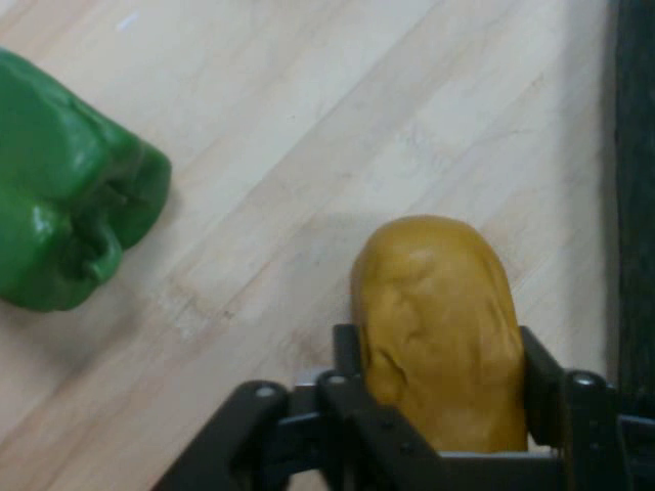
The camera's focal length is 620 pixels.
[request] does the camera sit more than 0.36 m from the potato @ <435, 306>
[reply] no
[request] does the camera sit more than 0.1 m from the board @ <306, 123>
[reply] yes
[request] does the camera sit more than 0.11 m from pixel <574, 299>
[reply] yes
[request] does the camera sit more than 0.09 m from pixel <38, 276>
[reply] yes
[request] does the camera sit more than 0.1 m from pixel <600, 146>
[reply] yes
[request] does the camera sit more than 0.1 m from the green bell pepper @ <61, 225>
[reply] yes
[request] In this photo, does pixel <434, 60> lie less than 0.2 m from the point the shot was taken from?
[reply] no
